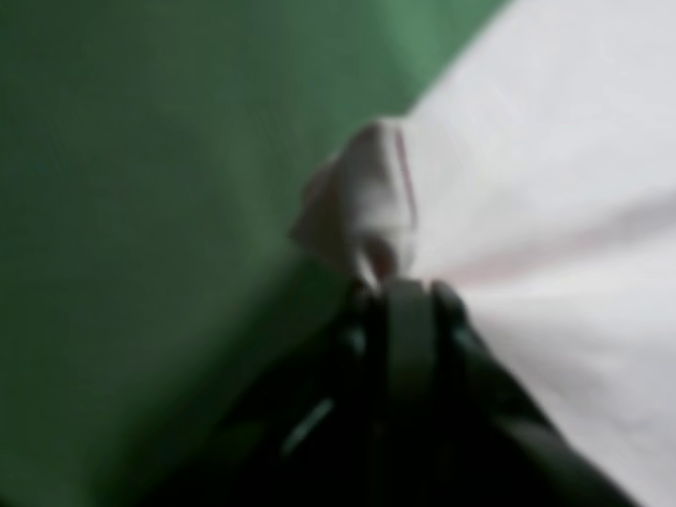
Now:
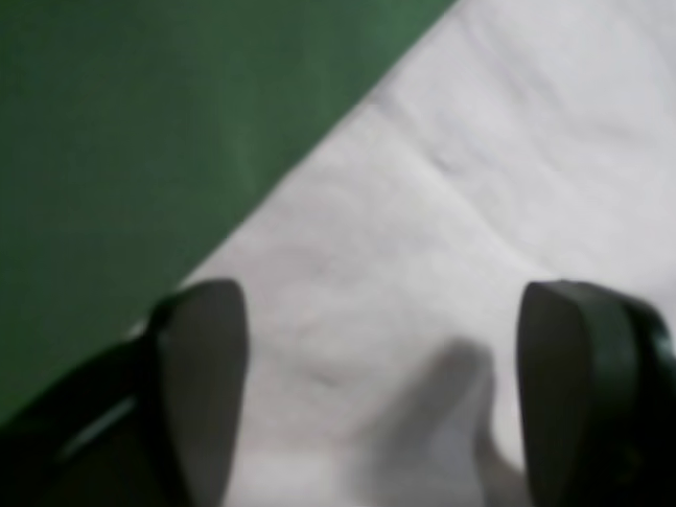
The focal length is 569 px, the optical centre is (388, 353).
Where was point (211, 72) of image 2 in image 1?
[235, 179]
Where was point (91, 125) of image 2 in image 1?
[161, 218]
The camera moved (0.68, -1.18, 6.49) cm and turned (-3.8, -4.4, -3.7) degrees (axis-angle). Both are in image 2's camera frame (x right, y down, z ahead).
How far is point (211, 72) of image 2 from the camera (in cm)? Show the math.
Same point in image 1: (235, 179)
Lens distortion: small
Without the rotation = (235, 179) rotated by (3.8, 4.4, 3.7) degrees = (291, 132)
Disparity in x = 291 - 211 = 80 px
Pixels from centre = 291 - 388 = -97 px
Depth = (focal length * move right - pixels from centre * move ahead) / disparity = (569 * 0.68 - (-97) * 6.49) / 80 = (386.92 - (-629.53)) / 80 = 1016.45 / 80 = 12.7 cm
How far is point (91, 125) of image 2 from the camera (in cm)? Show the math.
Same point in image 1: (161, 218)
Lens distortion: small
Without the rotation = (161, 218) rotated by (3.8, 4.4, 3.7) degrees = (217, 169)
Disparity in x = 217 - 91 = 126 px
Pixels from centre = 217 - 388 = -171 px
Depth = (focal length * move right - pixels from centre * move ahead) / disparity = (569 * 0.68 - (-171) * 6.49) / 126 = (386.92 - (-1109.79)) / 126 = 1496.71 / 126 = 11.9 cm
